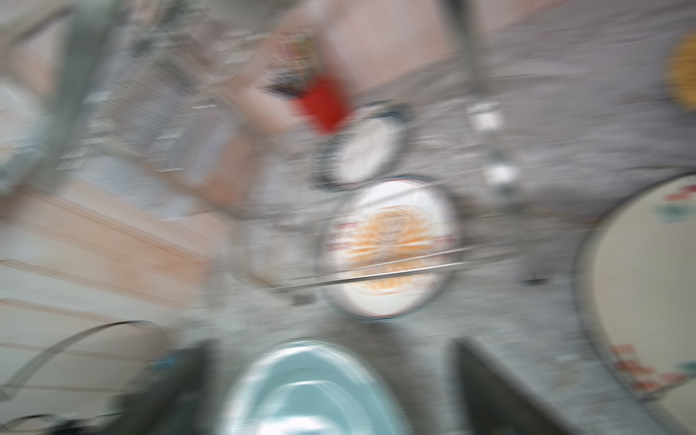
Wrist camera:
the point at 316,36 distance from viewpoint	0.544 metres
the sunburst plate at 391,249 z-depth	0.340 metres
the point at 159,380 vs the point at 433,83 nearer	the point at 159,380
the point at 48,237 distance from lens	0.545 metres
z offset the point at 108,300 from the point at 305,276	0.181 metres
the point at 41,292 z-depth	0.537 metres
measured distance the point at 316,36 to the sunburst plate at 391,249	0.478 metres
